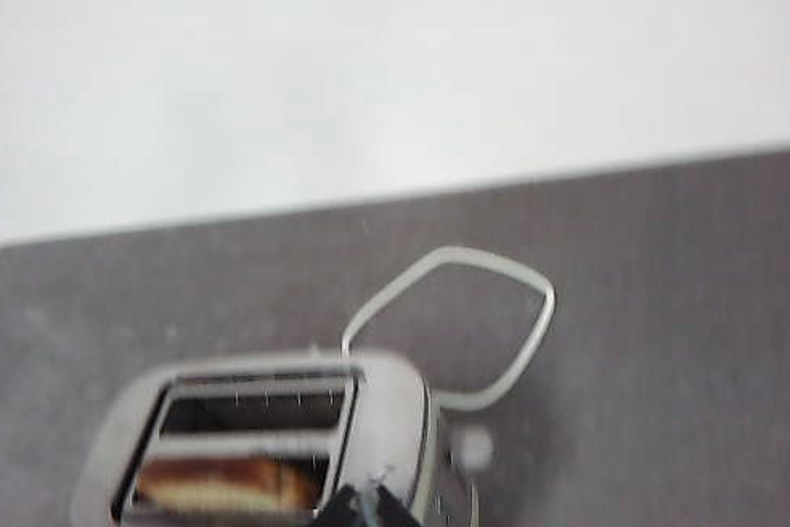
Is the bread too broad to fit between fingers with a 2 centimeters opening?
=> yes
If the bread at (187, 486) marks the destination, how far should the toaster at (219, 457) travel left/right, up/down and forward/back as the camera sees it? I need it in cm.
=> left by 2.0 centimeters, down by 1.8 centimeters, back by 0.4 centimeters
